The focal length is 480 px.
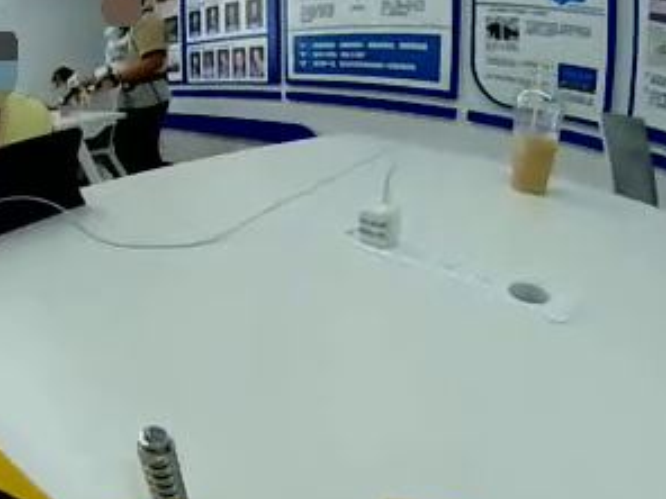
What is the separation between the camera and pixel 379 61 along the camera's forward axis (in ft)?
7.915

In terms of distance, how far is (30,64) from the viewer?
3.652 metres

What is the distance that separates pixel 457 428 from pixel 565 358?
0.404 feet

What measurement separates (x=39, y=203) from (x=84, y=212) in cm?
7.0

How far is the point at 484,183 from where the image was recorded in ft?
2.636

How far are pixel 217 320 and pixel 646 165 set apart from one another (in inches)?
48.39

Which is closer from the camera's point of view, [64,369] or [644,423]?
[644,423]

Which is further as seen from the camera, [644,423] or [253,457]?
[644,423]

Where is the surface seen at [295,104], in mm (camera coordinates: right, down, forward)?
(-224, -928, 2919)

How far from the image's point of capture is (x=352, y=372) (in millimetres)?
300

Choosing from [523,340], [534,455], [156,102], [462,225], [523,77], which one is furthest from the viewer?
[156,102]

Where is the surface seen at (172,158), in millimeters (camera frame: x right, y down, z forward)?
(-1473, -864, 4161)

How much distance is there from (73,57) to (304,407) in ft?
16.126

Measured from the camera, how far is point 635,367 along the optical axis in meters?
0.305

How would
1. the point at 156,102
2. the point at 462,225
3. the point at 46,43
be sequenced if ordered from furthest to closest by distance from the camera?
1. the point at 46,43
2. the point at 156,102
3. the point at 462,225

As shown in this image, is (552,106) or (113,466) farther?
(552,106)

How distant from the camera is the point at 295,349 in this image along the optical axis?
0.322m

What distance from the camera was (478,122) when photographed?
85.22 inches

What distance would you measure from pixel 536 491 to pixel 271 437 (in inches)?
5.78

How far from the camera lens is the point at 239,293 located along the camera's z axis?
395 millimetres

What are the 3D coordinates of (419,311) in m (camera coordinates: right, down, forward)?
(0.071, 0.049, 0.378)

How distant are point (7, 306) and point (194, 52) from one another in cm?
355.5

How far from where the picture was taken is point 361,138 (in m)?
1.170
